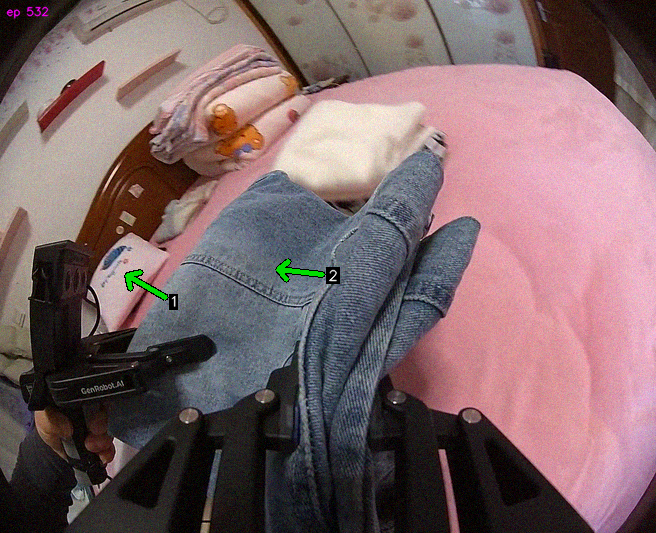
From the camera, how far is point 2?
about 19.9 cm

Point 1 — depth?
about 73.8 cm

